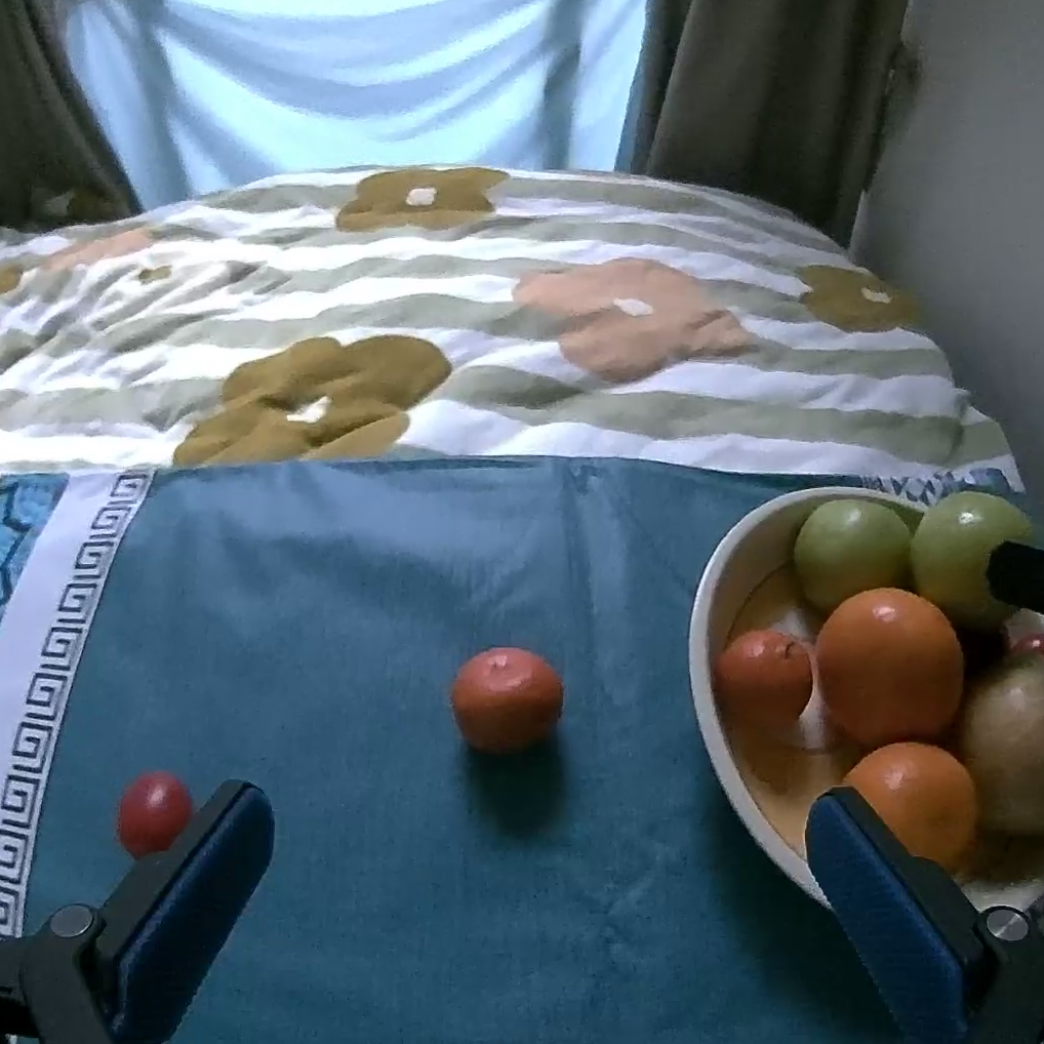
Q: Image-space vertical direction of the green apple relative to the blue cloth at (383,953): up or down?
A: up
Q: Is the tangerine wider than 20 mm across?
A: yes
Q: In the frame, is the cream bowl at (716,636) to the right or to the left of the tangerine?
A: right
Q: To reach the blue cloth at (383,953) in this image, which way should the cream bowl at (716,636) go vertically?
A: down
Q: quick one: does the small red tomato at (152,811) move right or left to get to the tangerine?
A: right
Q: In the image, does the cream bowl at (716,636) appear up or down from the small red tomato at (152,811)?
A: up
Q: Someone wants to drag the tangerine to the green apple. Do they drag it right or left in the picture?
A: right
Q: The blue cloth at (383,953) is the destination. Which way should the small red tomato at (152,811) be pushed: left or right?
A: right
